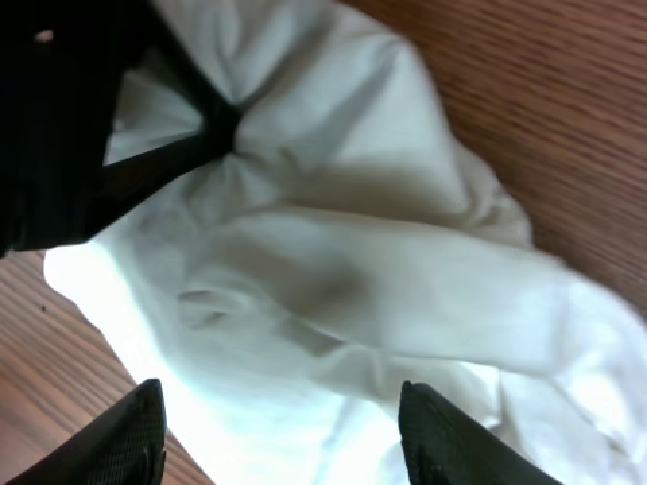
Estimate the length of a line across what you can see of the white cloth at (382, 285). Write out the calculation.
Physical span ≈ 14.4 cm
Endpoints: (188, 449), (500, 186)
Span in pixels = √((500 - 188)² + (449 - 186)²) = 408 px
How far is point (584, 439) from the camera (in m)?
0.133
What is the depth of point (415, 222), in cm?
12.7
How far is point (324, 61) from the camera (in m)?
0.128
